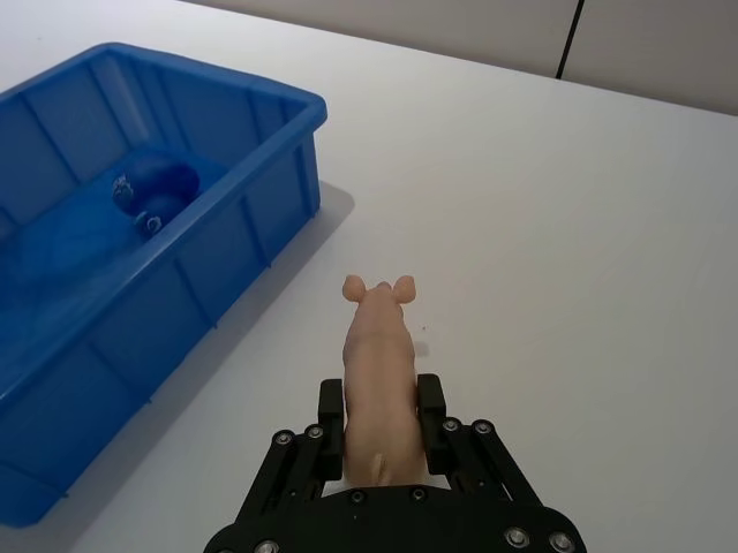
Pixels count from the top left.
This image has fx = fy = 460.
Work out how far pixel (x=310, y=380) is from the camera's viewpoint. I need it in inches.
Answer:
about 8.5 inches
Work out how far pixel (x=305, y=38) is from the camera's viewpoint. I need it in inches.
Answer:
about 17.8 inches
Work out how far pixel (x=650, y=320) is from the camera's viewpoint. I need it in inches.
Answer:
about 9.2 inches
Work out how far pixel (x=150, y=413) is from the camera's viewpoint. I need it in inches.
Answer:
about 8.2 inches
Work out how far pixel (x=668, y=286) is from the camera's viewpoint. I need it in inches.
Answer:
about 9.7 inches
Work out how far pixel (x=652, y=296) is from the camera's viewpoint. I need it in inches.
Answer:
about 9.6 inches
